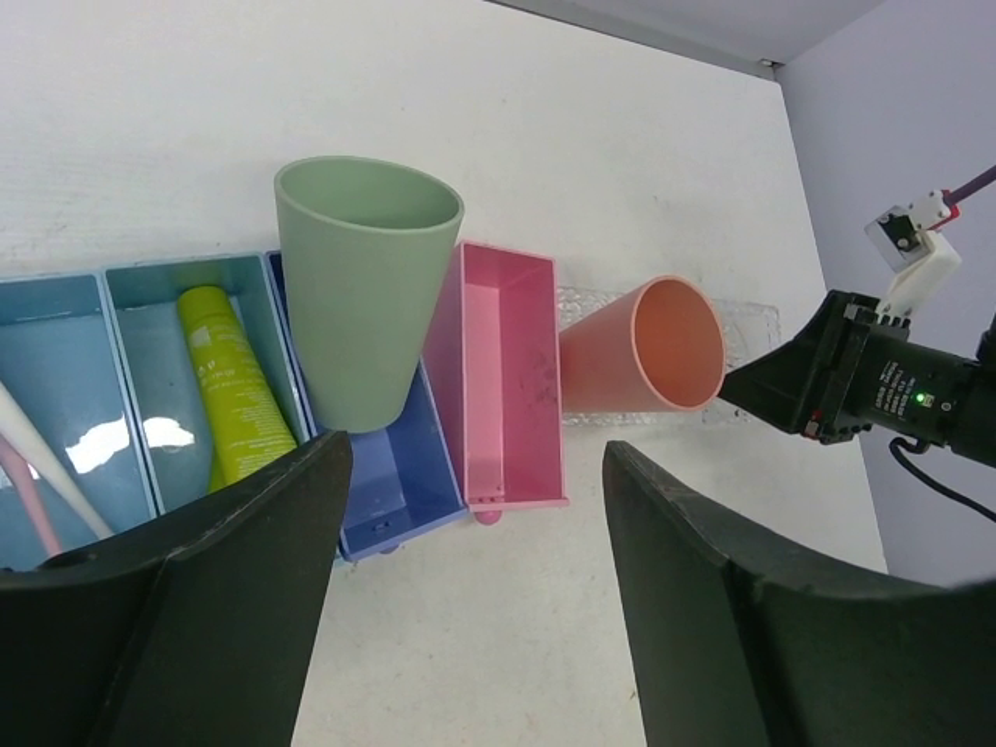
how far forward along the tool axis is the green cup at pixel (366, 298) relative to the finger tips
(Unit: cm) No need to be exact. Just the number. 12
Is the pointing axis of your fingers within 4 cm of the green cup at pixel (366, 298)? Nope.
Tell me the gap between the fingertips and the narrow pink box at pixel (506, 375). (Unit: cm) No need to be exact. Just the number. 30
What's the lateral misalignment of the toothbrush at pixel (39, 452) relative to the jaws in cm? No need to be exact. 20 left
State the distance between the gripper fingertips and the lime-yellow toothpaste at pixel (235, 382). (Unit: cm) No need to be exact. Just the number. 20
Distance the end effector must still advance to draw level with the toothbrush at pixel (39, 452) in cm? No need to be exact. Just the number. 6
